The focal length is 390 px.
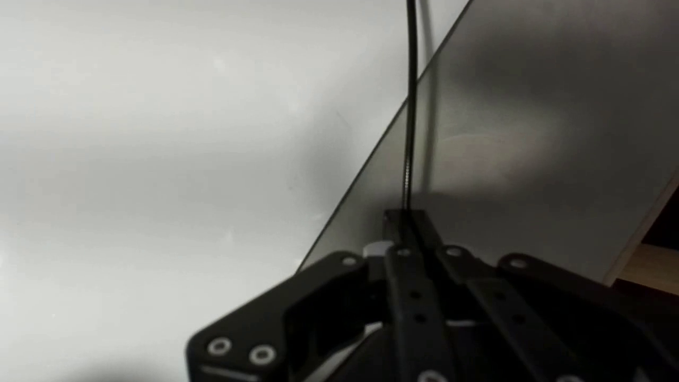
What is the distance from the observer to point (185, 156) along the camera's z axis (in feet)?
0.561

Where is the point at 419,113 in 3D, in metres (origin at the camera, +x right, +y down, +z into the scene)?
(0.039, -0.040, 0.194)

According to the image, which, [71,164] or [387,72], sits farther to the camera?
[387,72]

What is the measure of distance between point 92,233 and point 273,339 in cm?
12.0

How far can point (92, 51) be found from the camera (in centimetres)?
16.0

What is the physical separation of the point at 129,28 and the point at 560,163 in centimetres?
22.1

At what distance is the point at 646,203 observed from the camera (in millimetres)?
231

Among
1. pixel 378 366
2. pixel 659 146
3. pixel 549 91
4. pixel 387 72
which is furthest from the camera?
pixel 659 146

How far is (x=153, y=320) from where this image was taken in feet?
0.572

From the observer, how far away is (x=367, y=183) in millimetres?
191

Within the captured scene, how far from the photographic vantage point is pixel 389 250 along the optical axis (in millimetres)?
129

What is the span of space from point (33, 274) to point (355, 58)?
0.168m

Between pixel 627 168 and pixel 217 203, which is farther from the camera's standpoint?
pixel 627 168

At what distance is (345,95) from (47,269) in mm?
149

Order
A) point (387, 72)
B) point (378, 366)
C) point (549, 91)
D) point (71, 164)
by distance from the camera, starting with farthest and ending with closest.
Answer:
point (549, 91) > point (387, 72) > point (71, 164) > point (378, 366)

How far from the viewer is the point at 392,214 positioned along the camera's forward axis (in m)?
0.163

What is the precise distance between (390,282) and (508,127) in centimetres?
13.9

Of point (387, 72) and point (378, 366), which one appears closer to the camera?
point (378, 366)

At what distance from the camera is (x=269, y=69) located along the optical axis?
176 millimetres

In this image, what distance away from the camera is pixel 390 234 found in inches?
5.87

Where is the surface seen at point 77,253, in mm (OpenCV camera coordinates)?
(-112, 26, 165)

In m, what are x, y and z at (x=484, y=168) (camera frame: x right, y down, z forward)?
(0.076, -0.013, 0.204)

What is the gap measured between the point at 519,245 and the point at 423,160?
75 mm
